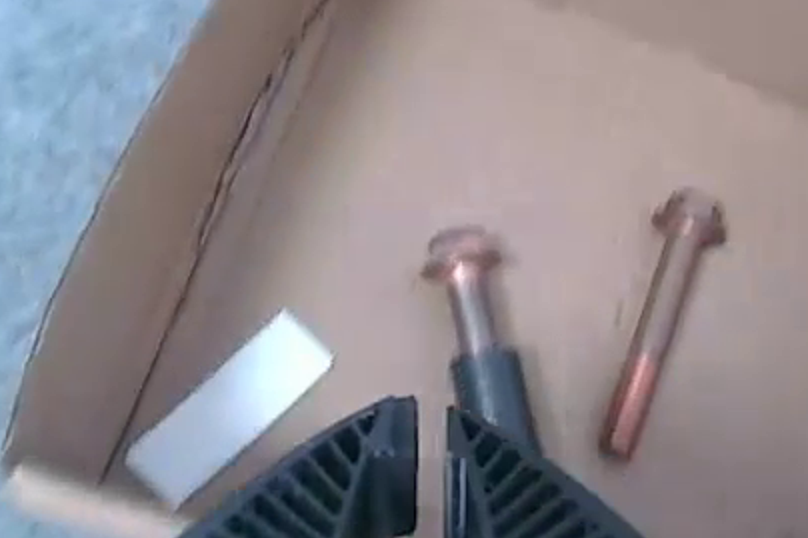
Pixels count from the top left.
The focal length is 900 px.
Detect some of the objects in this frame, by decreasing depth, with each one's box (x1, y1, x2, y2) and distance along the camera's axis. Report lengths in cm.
1. copper bolt: [600, 188, 726, 460]; 24.0 cm
2. copper bolt: [422, 226, 502, 356]; 23.0 cm
3. white rectangular block: [126, 310, 332, 508]; 21.7 cm
4. black cylinder: [450, 346, 538, 450]; 21.6 cm

